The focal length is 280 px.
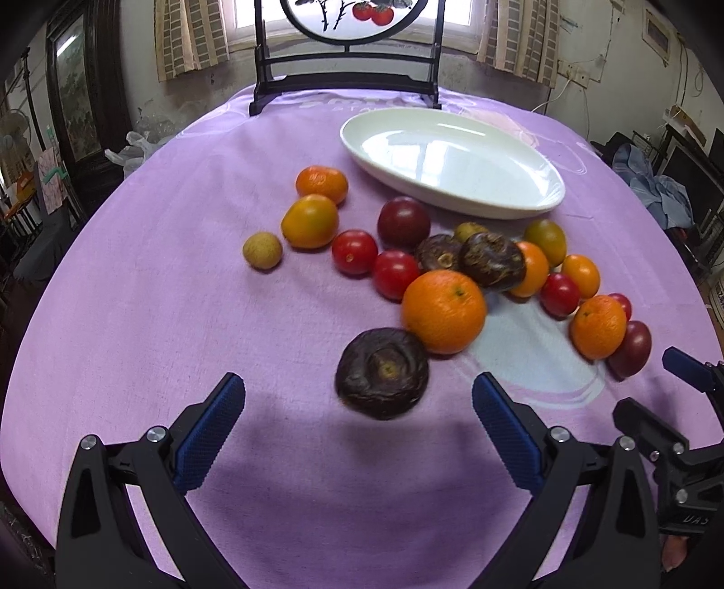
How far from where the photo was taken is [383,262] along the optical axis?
0.526ft

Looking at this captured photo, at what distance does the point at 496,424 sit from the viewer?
0.282 ft

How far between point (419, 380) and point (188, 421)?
0.10m

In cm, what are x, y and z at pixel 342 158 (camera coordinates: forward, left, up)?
(28.0, 1.7, 15.4)

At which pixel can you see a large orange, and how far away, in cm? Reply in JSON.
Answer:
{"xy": [444, 311], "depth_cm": 12.7}

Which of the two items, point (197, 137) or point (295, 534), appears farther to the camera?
point (197, 137)

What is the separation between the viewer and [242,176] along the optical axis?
256 mm

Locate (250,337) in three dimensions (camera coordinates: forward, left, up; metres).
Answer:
(0.154, 0.063, -0.023)

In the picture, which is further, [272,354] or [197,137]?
[197,137]

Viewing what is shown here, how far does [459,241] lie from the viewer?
7.19 inches

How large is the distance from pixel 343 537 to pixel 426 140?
39.8 cm

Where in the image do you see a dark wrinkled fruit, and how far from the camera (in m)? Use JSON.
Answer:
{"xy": [382, 373], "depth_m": 0.122}

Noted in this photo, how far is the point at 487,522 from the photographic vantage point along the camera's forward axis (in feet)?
0.30

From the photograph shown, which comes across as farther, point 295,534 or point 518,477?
point 295,534

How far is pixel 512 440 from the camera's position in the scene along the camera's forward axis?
7.3 cm

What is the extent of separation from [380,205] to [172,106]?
140.1cm

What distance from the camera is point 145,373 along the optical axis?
5.28 inches

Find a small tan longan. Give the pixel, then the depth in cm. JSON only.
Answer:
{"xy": [262, 250], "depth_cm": 17.1}

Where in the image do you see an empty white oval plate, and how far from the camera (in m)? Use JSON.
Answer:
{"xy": [452, 158], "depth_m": 0.283}

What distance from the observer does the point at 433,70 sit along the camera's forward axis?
15.12 inches

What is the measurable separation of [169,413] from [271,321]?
8.5cm
